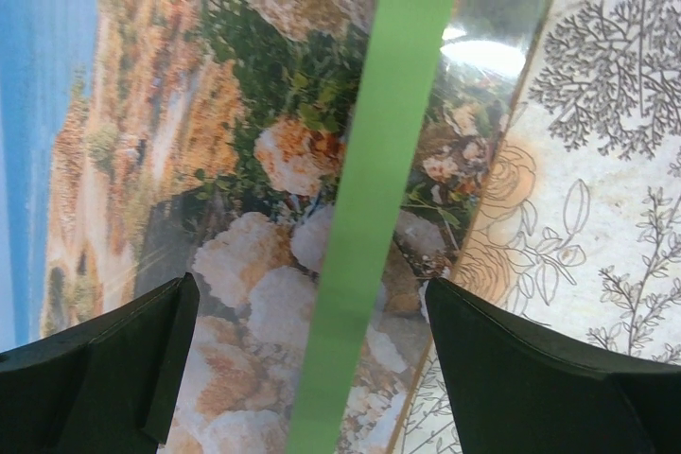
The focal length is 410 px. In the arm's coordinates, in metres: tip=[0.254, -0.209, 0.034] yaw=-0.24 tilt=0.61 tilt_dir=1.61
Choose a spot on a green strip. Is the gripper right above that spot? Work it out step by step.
Green strip: at (411, 21)
Spot straight below the gripper: (322, 261)
Error right in the picture ≈ 0.030 m
Error up in the picture ≈ 0.084 m
Picture right, in the arm's axes = (cos(yaw), sin(yaw)) = (cos(-0.24), sin(-0.24)) = (0.971, -0.238)
Picture up, in the arm's axes = (-sin(yaw), cos(yaw)) = (0.238, 0.971)
Move = error right * picture right + error up * picture up = 0.030 * (0.971, -0.238) + 0.084 * (0.238, 0.971) = (0.049, 0.074) m
Goal = tip + move = (0.254, -0.209) + (0.049, 0.074) = (0.303, -0.135) m
Distance to move = sqrt(0.049^2 + 0.074^2) = 0.089 m
Lined up (within 0.02 m)? 0.089 >= 0.02, so no
